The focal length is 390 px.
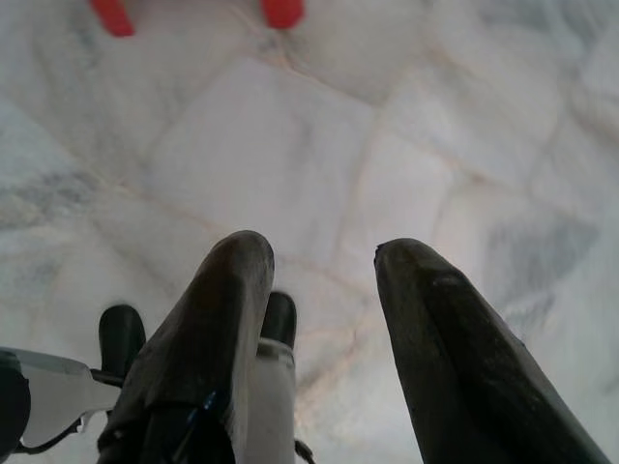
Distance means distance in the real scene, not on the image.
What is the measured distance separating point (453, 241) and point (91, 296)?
2.004 feet

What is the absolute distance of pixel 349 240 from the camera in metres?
0.650

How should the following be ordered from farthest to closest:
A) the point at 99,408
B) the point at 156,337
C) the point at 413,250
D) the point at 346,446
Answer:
the point at 346,446 > the point at 99,408 > the point at 413,250 > the point at 156,337

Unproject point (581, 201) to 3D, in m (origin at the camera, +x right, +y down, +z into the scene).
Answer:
(0.454, -0.045, 0.655)

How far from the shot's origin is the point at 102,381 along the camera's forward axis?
43.3 centimetres

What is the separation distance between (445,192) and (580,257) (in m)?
0.251

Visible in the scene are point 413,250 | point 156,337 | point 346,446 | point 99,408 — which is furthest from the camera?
point 346,446

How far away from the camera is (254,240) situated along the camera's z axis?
8.7 centimetres

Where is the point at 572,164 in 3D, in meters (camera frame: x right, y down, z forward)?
(0.438, -0.106, 0.655)

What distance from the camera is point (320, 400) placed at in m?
0.646

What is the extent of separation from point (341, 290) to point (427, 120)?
0.315 metres

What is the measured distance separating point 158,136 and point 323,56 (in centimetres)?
30.7

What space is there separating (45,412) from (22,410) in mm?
34

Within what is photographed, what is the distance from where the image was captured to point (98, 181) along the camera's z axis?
66.1 cm

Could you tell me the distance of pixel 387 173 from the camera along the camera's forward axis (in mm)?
653

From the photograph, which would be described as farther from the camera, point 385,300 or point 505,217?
point 505,217

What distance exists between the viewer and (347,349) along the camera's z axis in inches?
25.40

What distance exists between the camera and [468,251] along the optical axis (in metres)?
0.656

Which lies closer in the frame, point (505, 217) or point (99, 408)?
point (99, 408)

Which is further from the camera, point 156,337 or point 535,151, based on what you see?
point 535,151

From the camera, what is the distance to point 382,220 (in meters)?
0.651

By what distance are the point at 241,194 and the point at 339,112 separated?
0.213m

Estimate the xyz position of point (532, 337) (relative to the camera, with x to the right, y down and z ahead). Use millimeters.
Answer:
(373, 183, 658)
